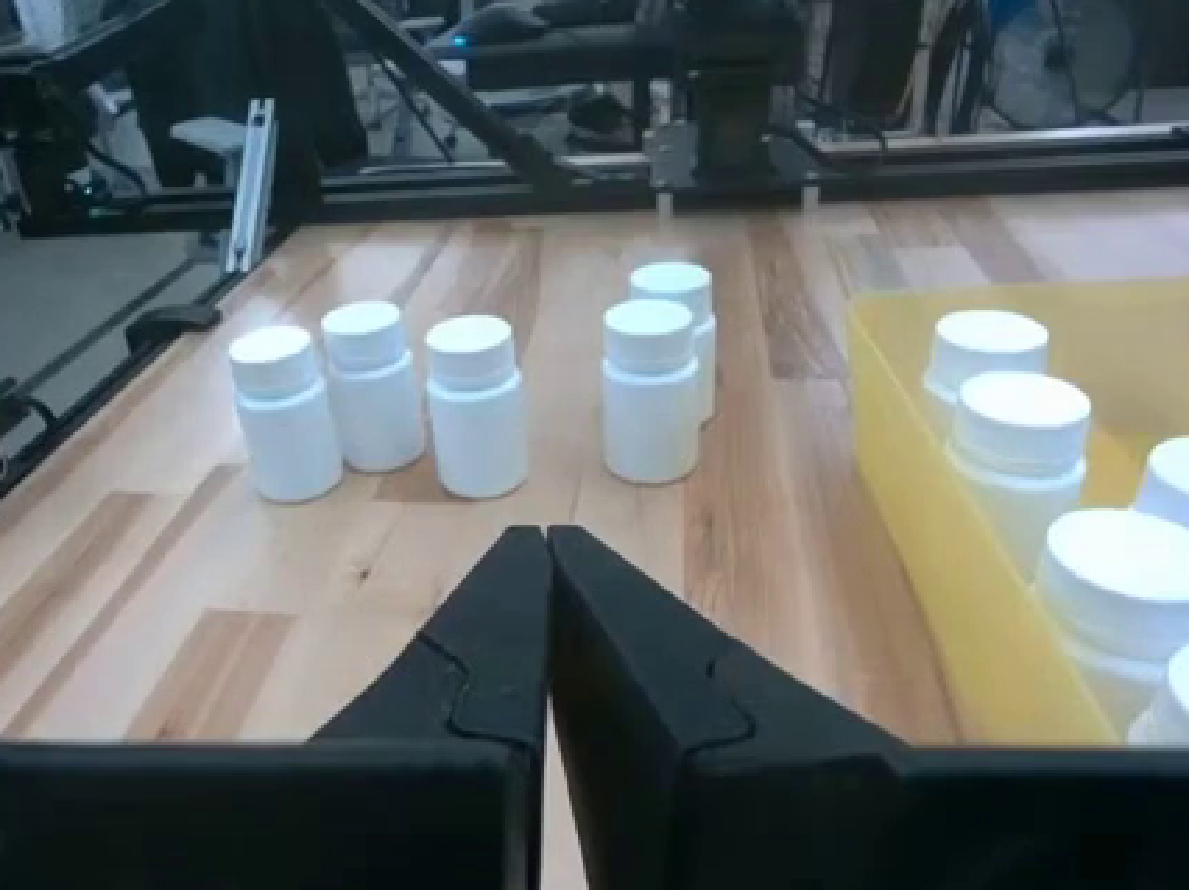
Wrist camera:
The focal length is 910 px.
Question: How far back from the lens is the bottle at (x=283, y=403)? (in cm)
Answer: 38.0 centimetres

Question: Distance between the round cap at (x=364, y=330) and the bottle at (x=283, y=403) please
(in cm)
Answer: 4.6 centimetres

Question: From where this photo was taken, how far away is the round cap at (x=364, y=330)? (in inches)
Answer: 15.2 inches

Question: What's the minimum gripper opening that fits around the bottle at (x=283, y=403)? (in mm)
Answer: 38 millimetres

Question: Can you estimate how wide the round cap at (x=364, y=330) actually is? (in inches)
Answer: 1.4 inches

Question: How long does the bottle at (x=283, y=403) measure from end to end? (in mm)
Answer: 76 millimetres

